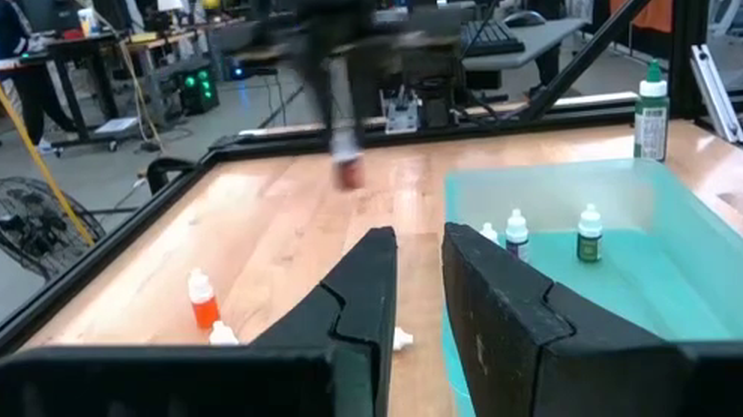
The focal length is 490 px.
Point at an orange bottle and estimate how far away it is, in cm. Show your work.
Position in the image: (200, 284)
Edge pixels: (195, 269), (210, 327)
Size in pixels = √((210 − 195)² + (327 − 269)²) = 60 px
Real size ≈ 4.8 cm
Distance = focal length × real size / size in pixels = 490 × 4.8 / 60 = 39.2 cm
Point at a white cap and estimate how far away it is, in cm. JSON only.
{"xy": [590, 224], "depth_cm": 39.7}
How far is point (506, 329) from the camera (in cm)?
6.7
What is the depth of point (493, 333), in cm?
7.3
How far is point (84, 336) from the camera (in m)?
0.40
